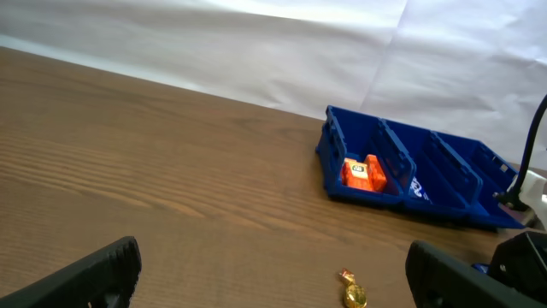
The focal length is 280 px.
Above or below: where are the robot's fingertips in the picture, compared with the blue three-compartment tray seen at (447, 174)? below
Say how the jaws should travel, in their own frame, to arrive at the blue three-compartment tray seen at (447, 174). 10.1 inches to the right; 5.6 inches down; 12.3 inches forward
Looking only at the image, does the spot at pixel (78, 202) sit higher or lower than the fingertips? higher
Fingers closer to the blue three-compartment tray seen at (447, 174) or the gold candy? gold candy
